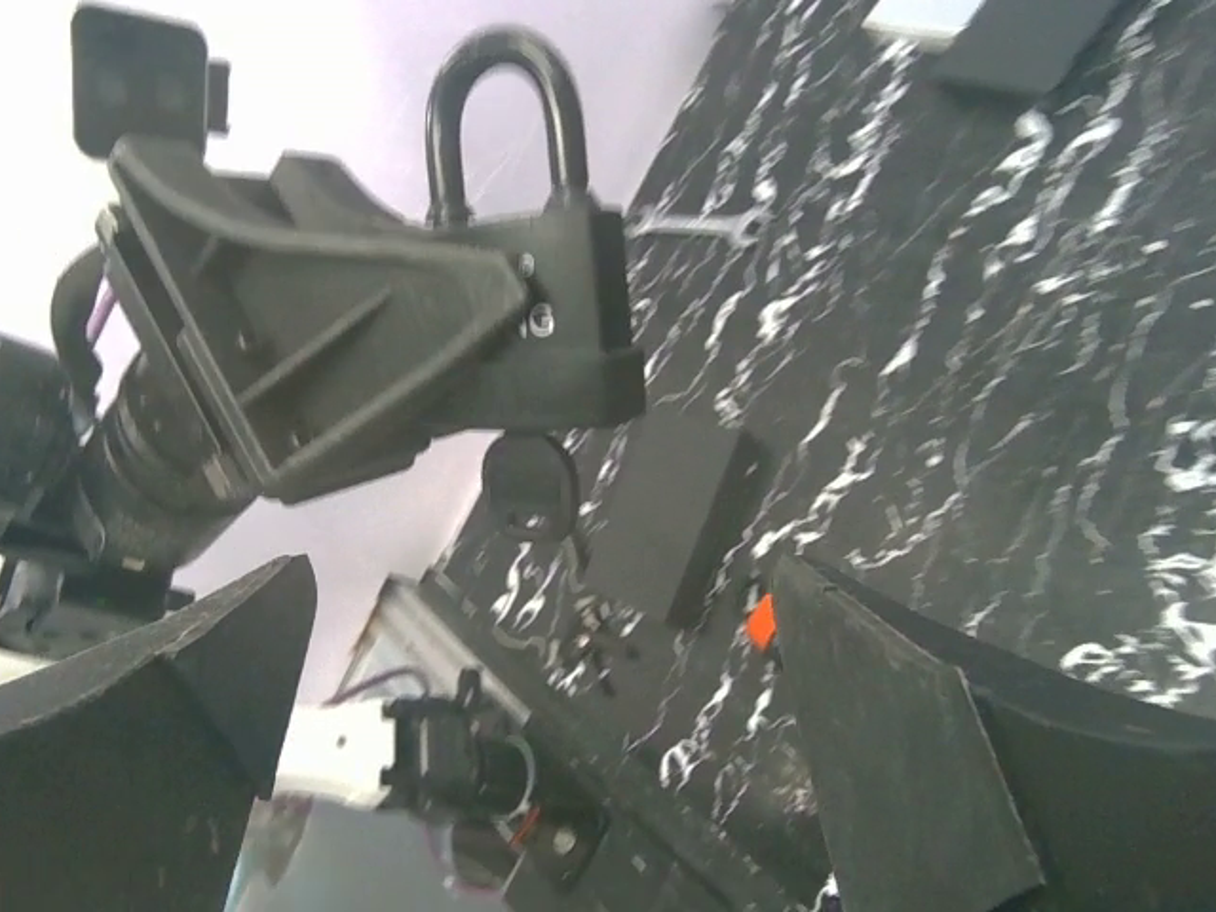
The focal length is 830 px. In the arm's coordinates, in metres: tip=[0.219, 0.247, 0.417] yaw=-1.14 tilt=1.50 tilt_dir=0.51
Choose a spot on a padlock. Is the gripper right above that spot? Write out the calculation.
Padlock: at (561, 379)
Going straight down, the gripper lands at: (1132, 836)
Gap right in the picture ≈ -0.001 m
Gap up in the picture ≈ 0.049 m
Picture right, in the arm's axes = (cos(yaw), sin(yaw)) = (cos(-1.14), sin(-1.14)) = (0.418, -0.909)
Picture up, in the arm's axes = (-sin(yaw), cos(yaw)) = (0.909, 0.418)
Move = gap right × picture right + gap up × picture up = -0.001 × (0.418, -0.909) + 0.049 × (0.909, 0.418) = (0.044, 0.021) m
Goal = tip + move = (0.219, 0.247) + (0.044, 0.021) = (0.263, 0.268) m
Length of the move = √(0.044² + 0.021²) = 0.049 m
Lined up (within 0.02 m)? 0.049 ≥ 0.02, so no
